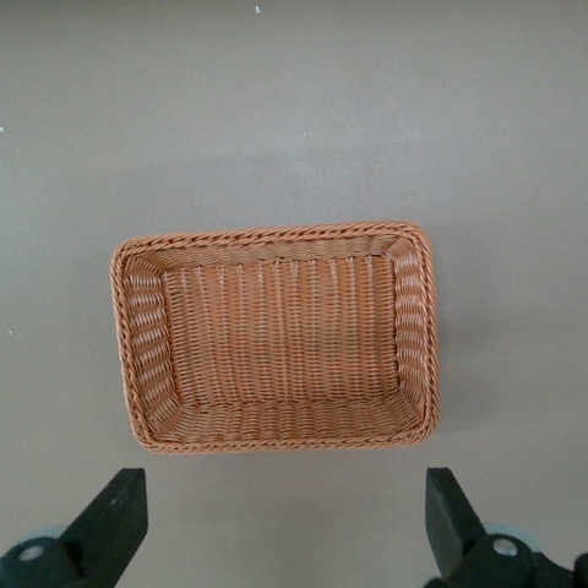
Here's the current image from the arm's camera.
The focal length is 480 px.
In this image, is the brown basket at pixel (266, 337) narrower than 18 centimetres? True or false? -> False.
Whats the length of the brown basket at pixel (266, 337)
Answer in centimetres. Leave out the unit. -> 33.9
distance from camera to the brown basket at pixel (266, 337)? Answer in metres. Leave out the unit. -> 0.567
